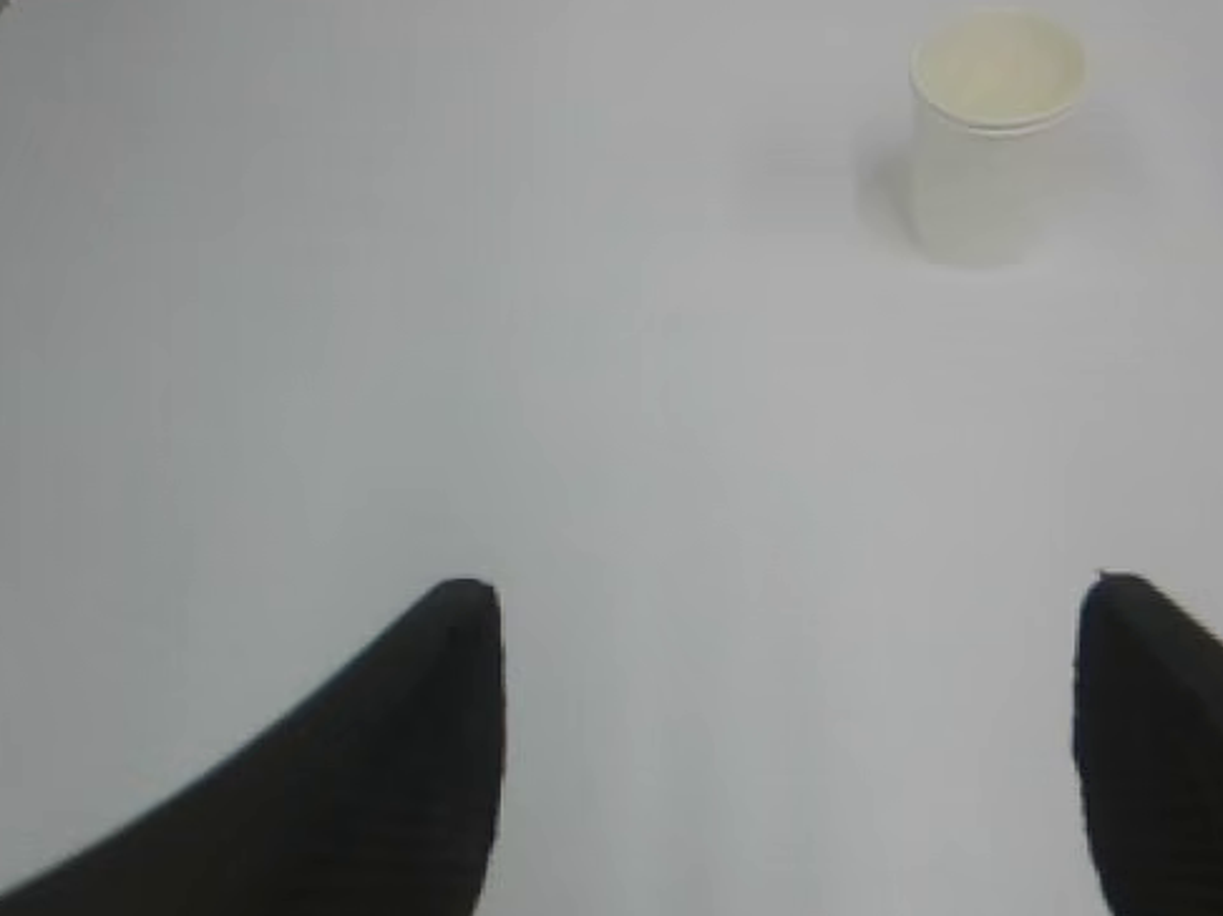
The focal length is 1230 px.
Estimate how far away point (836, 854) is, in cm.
35.8
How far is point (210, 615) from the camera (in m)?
0.409
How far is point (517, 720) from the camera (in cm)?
38.5
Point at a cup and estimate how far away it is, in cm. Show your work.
Position in the image: (1000, 76)
Edge pixels: (994, 266), (1000, 12)
Size in the image = sqrt((1000 - 994)^2 + (266 - 12)^2) = 254 px
Physical size: about 10.3 cm
Depth = focal length * physical size / size in the image = 1230 * 10.3 / 254 = 49.9 cm
